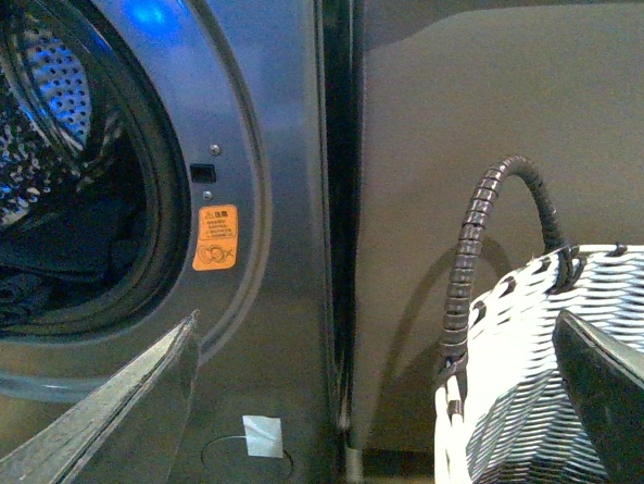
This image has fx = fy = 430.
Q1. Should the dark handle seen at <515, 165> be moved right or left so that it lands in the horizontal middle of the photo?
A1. left

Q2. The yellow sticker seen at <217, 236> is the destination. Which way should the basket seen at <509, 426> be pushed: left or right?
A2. left

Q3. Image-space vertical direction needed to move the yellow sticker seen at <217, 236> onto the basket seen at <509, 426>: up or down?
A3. down

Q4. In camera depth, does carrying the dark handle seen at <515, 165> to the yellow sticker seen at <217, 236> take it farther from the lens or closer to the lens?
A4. farther

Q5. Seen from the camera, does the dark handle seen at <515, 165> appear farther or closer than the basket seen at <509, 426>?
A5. closer

